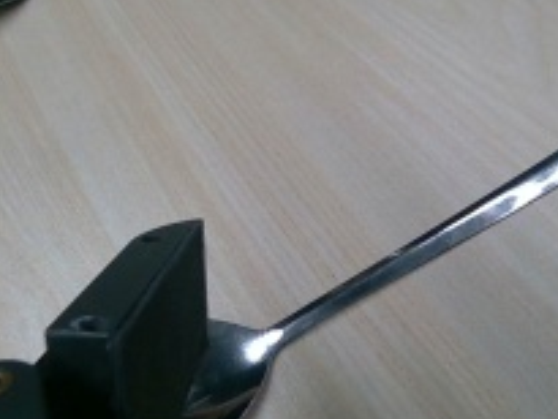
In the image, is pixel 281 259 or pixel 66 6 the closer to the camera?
pixel 281 259

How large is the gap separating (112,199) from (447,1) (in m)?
0.122

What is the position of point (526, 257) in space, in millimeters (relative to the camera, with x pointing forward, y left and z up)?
(142, -62, -12)

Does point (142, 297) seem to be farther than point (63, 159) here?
No

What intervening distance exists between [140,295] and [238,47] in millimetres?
136

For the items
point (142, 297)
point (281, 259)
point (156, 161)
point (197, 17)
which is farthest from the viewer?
point (197, 17)

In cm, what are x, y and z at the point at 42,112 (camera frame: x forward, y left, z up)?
(19.5, 7.4, 3.1)

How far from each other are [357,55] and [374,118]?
2.5 centimetres

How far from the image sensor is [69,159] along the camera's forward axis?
0.600 ft

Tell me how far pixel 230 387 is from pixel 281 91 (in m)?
0.090

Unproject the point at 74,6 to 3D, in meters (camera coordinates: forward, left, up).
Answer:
(0.218, 0.072, 0.072)

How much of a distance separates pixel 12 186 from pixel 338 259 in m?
0.100

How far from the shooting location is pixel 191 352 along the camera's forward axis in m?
0.091

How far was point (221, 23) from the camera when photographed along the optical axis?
201 millimetres

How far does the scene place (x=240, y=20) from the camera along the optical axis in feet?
0.658

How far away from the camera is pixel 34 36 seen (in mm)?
213

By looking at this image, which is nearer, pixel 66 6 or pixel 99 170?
pixel 99 170

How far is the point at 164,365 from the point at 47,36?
0.168 metres

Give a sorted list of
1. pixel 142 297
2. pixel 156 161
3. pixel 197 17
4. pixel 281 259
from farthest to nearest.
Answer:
pixel 197 17
pixel 156 161
pixel 281 259
pixel 142 297

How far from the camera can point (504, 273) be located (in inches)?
5.56

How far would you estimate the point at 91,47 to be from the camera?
20.6 cm

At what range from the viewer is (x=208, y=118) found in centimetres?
18.2

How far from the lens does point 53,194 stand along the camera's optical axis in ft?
0.582
